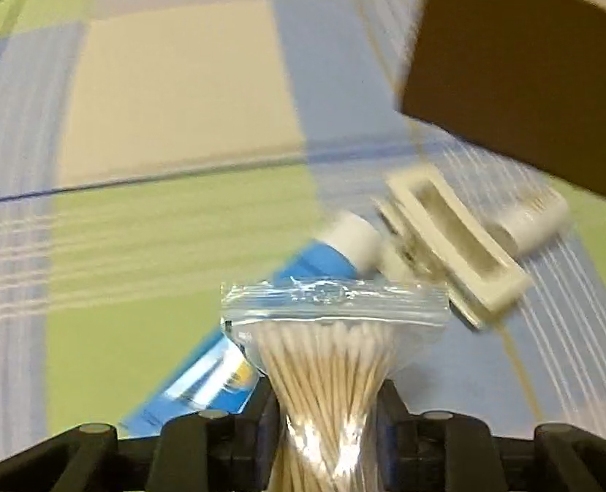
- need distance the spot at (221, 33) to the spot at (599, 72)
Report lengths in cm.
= 25.7
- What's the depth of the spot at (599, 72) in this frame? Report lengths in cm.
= 24.8
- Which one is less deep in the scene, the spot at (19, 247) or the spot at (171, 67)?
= spot at (19, 247)
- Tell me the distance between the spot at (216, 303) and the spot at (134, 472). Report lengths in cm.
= 16.7
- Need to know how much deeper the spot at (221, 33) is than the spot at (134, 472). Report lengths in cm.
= 28.3
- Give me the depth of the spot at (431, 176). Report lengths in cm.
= 27.5
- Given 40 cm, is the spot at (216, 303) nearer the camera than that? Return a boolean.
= true
